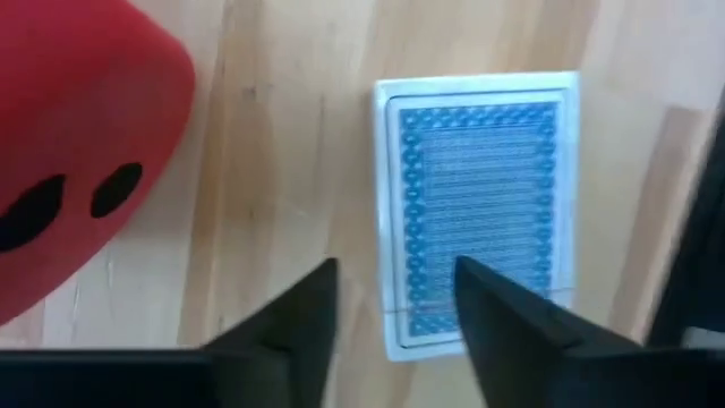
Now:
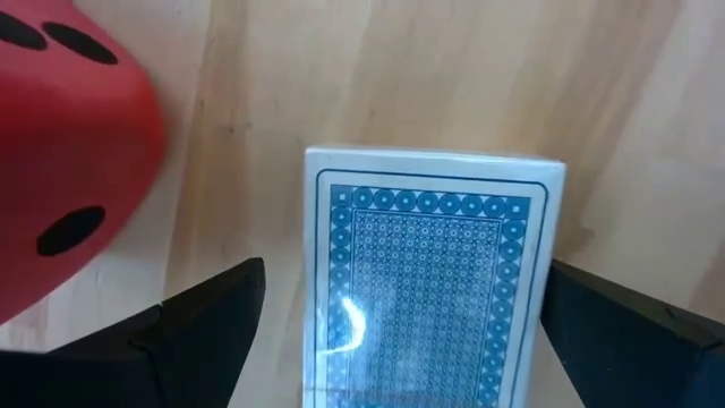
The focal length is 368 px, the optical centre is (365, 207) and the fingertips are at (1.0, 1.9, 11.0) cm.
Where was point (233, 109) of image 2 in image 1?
[256, 71]
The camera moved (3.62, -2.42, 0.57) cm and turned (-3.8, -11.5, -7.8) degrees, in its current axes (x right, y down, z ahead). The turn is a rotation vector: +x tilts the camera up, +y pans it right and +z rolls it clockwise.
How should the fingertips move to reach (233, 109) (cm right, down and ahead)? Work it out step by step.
Same point in image 1: (256, 71)
Lens distortion: small
Corrected for the turn = (256, 71) rotated by (3.8, 11.5, 7.8) degrees = (351, 39)
Parallax in x = 351 - 233 = 118 px
Pixels from centre = 351 - 365 = -14 px
Depth = (focal length * move right - pixels from centre * move ahead) / parallax = (368 * 3.62 - (-14) * 0.57) / 118 = (1332.16 - (-7.98)) / 118 = 1340.14 / 118 = 11.4 cm
Right of the camera = (x - centre x) * depth / focal length = (233 - 365) * 11.4 / 368 = -4.1 cm
Down from the camera = (y - centre y) * depth / focal length = (109 - 207) * 11.4 / 368 = -3.0 cm
From the fingertips = (right, down, depth) - fingertips = (-4.1, -3.0, 11.4) - (1.0, 1.9, 11.0) = (-5.1, -4.9, 0.4) cm
Would the fingertips close on that exact spot? no
